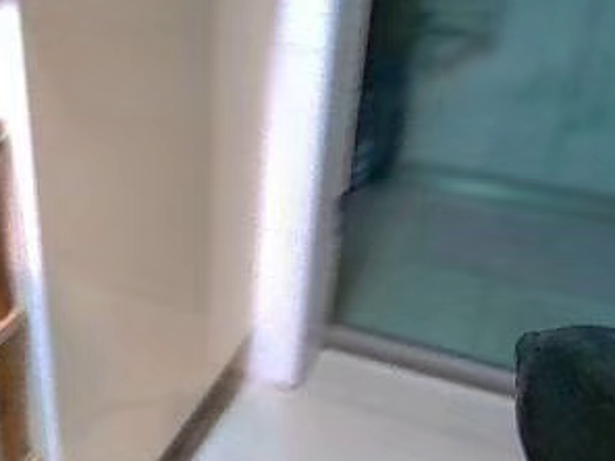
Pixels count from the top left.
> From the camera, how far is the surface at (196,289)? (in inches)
Somewhere near 39.1 inches.
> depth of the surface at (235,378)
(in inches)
Roughly 50.8 inches from the viewpoint.
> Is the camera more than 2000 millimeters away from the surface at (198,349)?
No
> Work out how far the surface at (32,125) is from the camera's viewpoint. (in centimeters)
Maybe 64.4 centimeters.
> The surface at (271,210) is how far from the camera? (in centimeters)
114.3 centimeters, roughly.
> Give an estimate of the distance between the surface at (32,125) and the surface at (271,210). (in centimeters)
Around 52.9 centimeters, point to point.
